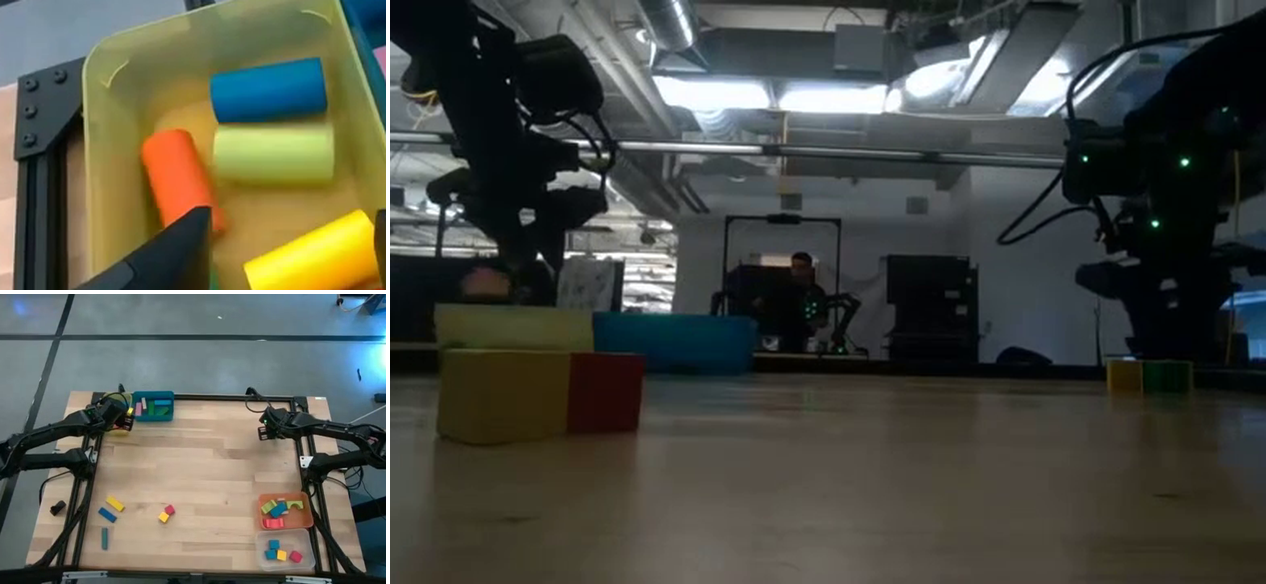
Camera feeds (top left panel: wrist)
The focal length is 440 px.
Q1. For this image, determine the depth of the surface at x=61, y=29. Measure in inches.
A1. ~61.8 in.

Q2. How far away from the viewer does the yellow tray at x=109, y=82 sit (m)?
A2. ~0.236 m.

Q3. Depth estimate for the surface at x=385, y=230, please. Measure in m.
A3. ~0.093 m.

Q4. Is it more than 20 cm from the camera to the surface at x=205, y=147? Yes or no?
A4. Yes.

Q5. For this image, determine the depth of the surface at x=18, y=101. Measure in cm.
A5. ~28.6 cm.

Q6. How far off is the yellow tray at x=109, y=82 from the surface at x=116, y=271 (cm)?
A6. ~17.5 cm.

